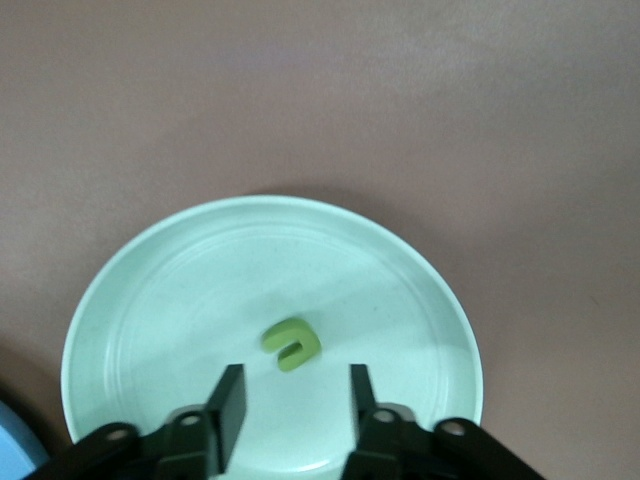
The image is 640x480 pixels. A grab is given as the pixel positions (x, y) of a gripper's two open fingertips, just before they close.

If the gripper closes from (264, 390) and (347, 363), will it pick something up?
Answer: No

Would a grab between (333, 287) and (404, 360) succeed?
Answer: No

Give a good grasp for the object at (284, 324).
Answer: [[257, 365], [328, 312]]

